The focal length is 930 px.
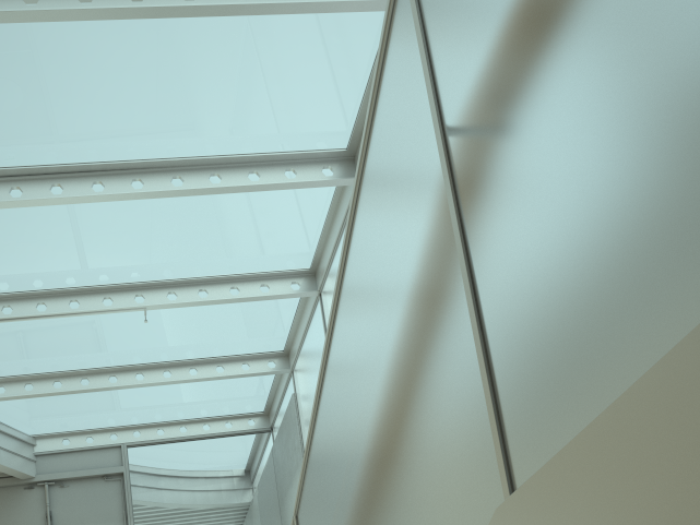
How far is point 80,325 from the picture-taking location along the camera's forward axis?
31.0 feet

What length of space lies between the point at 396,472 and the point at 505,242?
2.07 feet

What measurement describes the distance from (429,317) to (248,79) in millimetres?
5708

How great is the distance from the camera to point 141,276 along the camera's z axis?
894 centimetres

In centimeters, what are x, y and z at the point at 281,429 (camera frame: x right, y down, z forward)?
(-83, 195, 1145)

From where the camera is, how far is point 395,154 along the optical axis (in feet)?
6.14

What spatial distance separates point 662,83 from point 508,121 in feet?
1.20

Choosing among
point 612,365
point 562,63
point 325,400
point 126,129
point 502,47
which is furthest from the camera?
point 126,129

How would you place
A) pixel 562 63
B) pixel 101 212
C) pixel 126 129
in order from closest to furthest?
pixel 562 63
pixel 126 129
pixel 101 212

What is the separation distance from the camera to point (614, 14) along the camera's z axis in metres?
1.14

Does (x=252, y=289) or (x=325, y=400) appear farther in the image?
(x=252, y=289)

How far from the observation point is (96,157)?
7454 millimetres

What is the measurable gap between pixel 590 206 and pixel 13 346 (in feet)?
30.0

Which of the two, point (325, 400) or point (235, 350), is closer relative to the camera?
point (325, 400)

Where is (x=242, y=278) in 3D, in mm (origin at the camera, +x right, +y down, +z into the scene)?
(-1024, 146, 9334)

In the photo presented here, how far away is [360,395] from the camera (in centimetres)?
210

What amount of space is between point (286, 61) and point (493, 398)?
5.96 metres

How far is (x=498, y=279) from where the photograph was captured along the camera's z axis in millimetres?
1396

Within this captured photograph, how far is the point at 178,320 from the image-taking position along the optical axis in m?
9.78

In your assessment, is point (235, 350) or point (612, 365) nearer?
point (612, 365)

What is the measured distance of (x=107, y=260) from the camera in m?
8.59

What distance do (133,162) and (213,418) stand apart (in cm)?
526

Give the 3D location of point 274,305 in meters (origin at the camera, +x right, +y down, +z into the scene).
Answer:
(-0.77, 0.41, 9.94)
